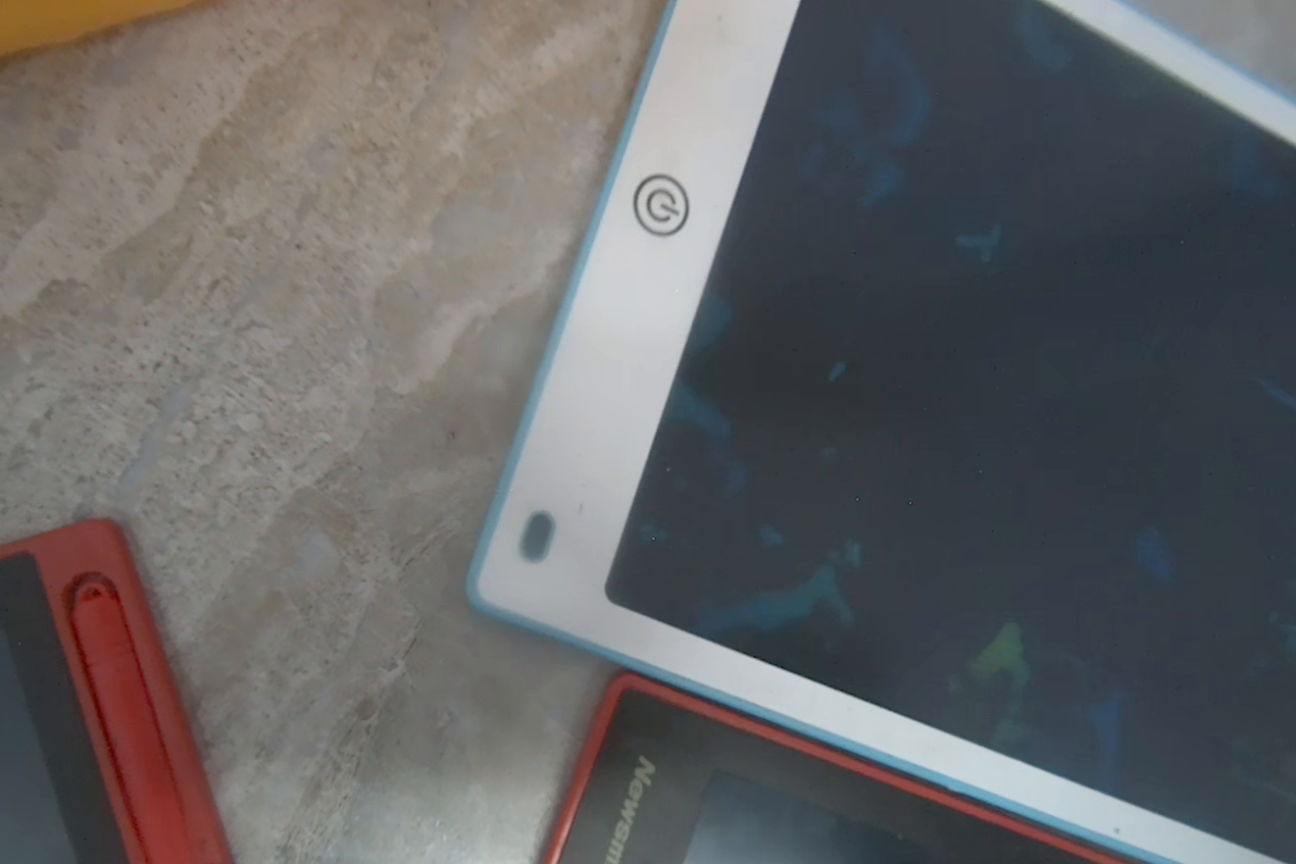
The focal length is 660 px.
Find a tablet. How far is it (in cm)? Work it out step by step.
Location: (1008, 457)
Edges: (953, 786), (1216, 61)
Span in the image = √((1216 - 953)² + (786 - 61)²) = 771 px
True span ≈ 18.3 cm
Distance = focal length · true span / span in the image = 660 · 18.3 / 771 = 15.7 cm
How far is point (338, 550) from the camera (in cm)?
14.1
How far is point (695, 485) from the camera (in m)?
0.147
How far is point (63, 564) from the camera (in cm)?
13.0
